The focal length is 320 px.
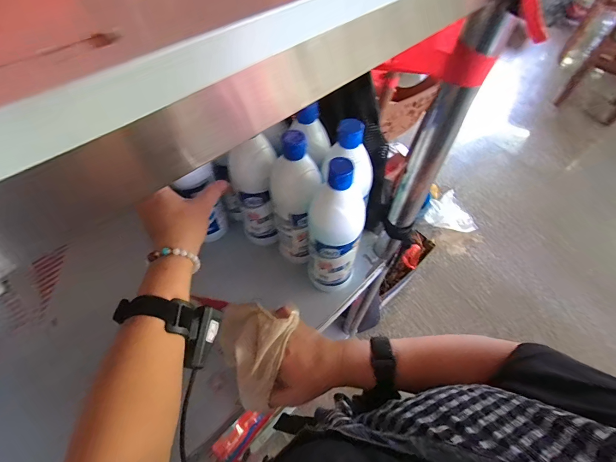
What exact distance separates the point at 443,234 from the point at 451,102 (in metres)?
1.794

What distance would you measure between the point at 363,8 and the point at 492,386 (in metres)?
0.347

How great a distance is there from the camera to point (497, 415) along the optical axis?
26.6 centimetres

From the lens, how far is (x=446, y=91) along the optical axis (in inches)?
11.40

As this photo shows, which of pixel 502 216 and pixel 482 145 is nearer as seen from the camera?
pixel 502 216

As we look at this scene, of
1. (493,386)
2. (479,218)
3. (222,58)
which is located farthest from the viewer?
(479,218)

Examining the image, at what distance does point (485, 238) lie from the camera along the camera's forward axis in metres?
1.954

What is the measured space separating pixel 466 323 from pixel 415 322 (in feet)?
0.907

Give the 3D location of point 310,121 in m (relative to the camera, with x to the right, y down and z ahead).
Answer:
(0.003, -0.141, 0.412)

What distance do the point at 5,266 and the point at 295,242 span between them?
43.5cm

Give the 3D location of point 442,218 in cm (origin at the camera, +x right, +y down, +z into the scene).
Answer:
(83.8, -7.6, 199.3)

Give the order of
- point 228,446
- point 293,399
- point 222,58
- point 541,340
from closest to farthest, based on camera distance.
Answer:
point 222,58 → point 293,399 → point 228,446 → point 541,340

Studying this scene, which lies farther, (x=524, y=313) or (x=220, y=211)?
(x=524, y=313)

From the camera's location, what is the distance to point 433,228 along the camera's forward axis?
1.972 m

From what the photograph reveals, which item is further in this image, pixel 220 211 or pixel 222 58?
pixel 220 211

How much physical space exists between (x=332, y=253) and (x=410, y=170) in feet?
0.452

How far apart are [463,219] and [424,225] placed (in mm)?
284

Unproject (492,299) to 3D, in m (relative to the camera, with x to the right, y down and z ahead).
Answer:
(0.974, 0.359, 1.686)

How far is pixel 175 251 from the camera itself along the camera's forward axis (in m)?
0.352

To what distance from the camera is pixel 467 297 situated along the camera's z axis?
1690 millimetres

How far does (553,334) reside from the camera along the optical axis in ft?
5.290

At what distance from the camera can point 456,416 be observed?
0.276 m

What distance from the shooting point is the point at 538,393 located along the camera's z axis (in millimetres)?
294
